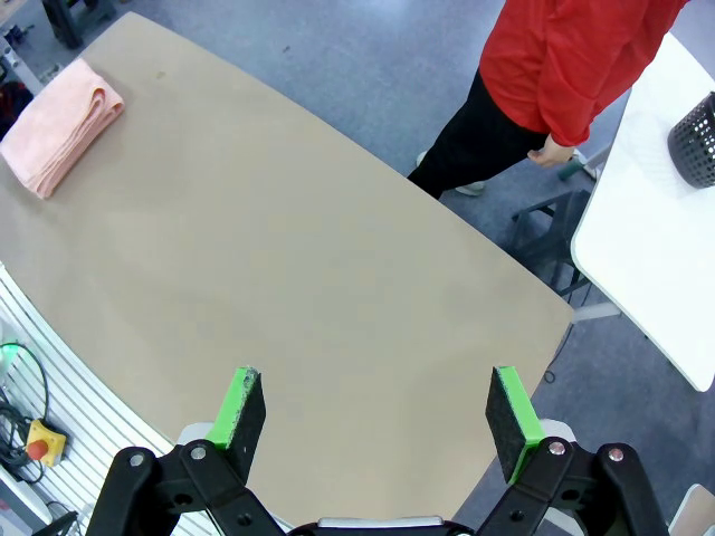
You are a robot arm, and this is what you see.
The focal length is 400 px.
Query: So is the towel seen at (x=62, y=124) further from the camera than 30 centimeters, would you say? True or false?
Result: True.
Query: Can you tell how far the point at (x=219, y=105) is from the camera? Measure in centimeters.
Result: The camera is 68.7 centimeters from the point at (x=219, y=105).
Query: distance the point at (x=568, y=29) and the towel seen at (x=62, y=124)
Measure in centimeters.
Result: Estimated: 93.0 centimeters.
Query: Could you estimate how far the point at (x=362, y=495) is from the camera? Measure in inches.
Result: Approximately 23.4 inches.
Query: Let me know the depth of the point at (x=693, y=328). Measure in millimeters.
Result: Its depth is about 754 millimeters.
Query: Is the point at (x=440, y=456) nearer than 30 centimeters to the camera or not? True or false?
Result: False.
